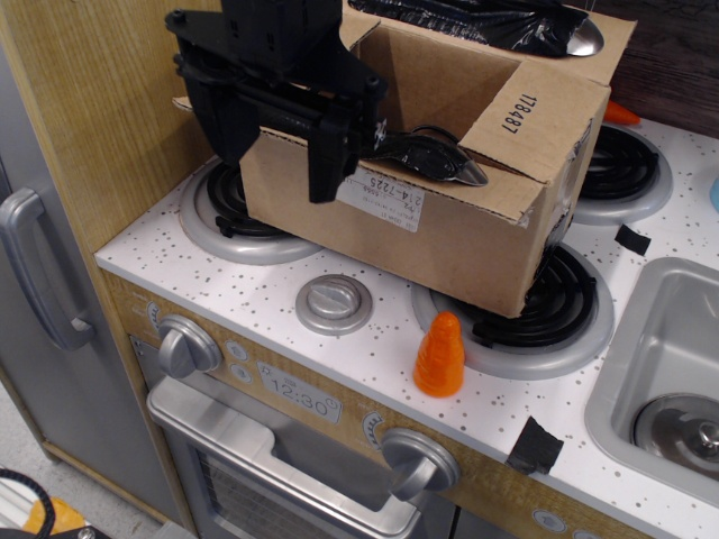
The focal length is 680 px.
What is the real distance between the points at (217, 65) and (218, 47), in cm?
2.0
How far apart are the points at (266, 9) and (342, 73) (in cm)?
4.1
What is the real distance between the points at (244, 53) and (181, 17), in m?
0.044
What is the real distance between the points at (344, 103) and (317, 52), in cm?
2.4
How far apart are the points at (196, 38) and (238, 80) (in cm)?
2.4
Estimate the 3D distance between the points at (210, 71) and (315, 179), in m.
0.064
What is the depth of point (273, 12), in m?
0.243
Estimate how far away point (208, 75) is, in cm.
29.5
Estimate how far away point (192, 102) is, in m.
0.304
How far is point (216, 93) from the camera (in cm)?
29.6
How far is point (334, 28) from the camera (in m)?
0.286
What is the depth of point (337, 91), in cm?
26.5
